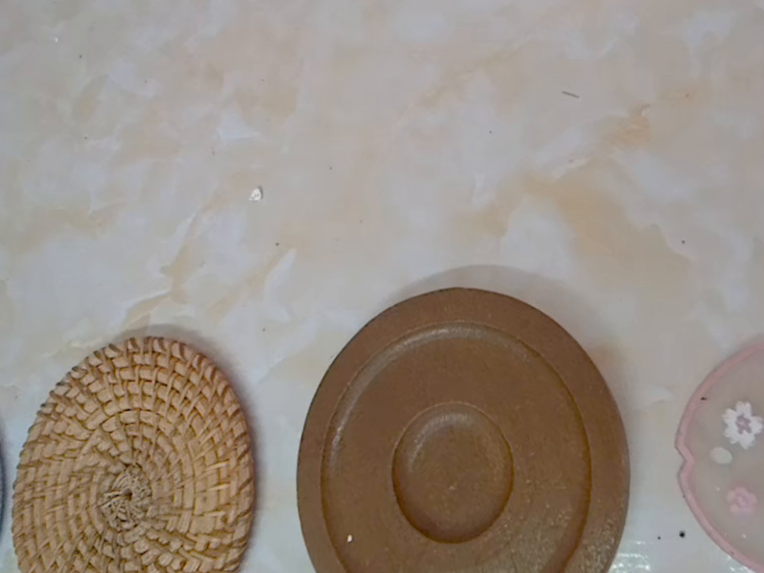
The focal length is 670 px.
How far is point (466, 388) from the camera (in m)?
0.217
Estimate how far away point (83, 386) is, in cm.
26.3
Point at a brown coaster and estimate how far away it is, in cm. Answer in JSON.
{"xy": [464, 442], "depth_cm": 21.5}
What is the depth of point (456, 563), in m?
0.208
